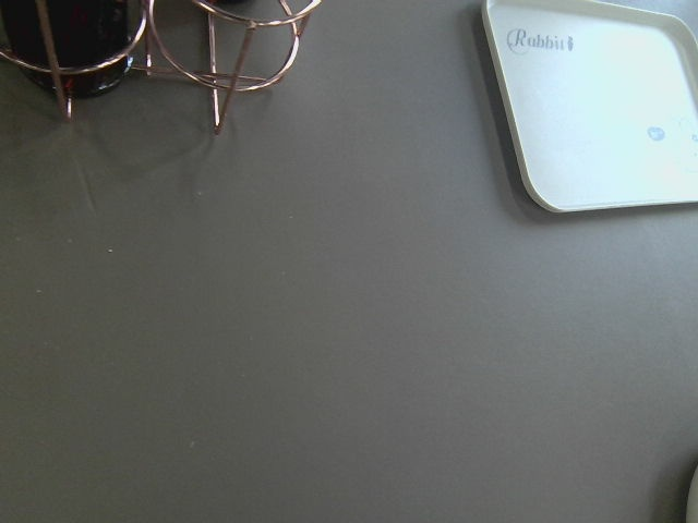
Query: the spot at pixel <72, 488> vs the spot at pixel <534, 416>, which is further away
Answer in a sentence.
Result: Of the two, the spot at pixel <72, 488> and the spot at pixel <534, 416>, the farther is the spot at pixel <534, 416>.
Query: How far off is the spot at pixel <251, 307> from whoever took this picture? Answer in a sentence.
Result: Looking through the camera, the spot at pixel <251, 307> is about 32.5 cm away.
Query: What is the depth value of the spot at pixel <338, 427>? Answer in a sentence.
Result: The depth at the spot at pixel <338, 427> is 32.8 cm.
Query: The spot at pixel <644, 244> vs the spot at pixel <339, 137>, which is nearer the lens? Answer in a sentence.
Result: Between the spot at pixel <644, 244> and the spot at pixel <339, 137>, the lens is nearest to the spot at pixel <339, 137>.
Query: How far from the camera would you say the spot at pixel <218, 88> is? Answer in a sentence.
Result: Measured from the camera, the spot at pixel <218, 88> is 35.1 cm away.
